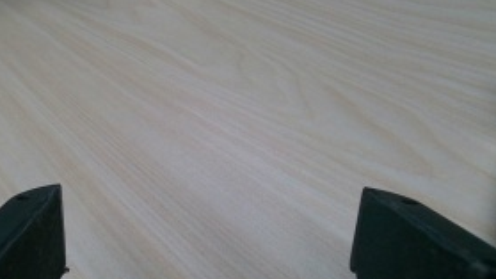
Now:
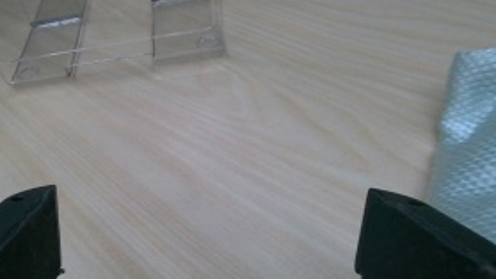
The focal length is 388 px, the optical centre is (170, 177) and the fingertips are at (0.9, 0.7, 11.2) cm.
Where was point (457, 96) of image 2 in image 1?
out of view
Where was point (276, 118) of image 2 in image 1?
[326, 114]
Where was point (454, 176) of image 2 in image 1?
out of view
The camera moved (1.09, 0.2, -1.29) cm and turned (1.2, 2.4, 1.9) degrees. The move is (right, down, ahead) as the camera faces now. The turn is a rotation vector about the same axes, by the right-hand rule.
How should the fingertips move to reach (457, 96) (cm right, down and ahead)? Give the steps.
Same point in image 1: out of view, so can't triangulate
Depth by eye ≈ 17.3 cm
Right of the camera ≈ 13.0 cm
Down from the camera ≈ -3.6 cm
From the fingertips = (right, down, depth) − fingertips = (13.0, -3.6, 17.3) − (0.9, 0.7, 11.2) = (12.1, -4.3, 6.1) cm
If I closed now, would that point be between the fingertips? no
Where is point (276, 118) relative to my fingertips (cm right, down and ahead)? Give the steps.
Same point in image 1: (326, 114)
Lens distortion: small
With the camera's turn undone = (326, 114) rotated by (-1.2, -2.4, -1.9) degrees = (305, 118)
Disparity in x = 305 − 276 = 29 px
Pixels from centre = 305 − 170 = 135 px
Depth = (focal length × move right − pixels from centre × move ahead) / disparity = (388 × 1.09 − 135 × (-1.29)) / 29 = (422.92 − (-174.15)) / 29 = 597.07 / 29 = 20.6 cm
Right of the camera = (x − centre x) × depth / focal length = (276 − 170) × 20.6 / 388 = 5.6 cm
Down from the camera = (y − centre y) × depth / focal length = (118 − 177) × 20.6 / 388 = -3.1 cm
From the fingertips = (right, down, depth) − fingertips = (5.6, -3.1, 20.6) − (0.9, 0.7, 11.2) = (4.7, -3.8, 9.4) cm
If I closed now, would that point be between the fingertips? no
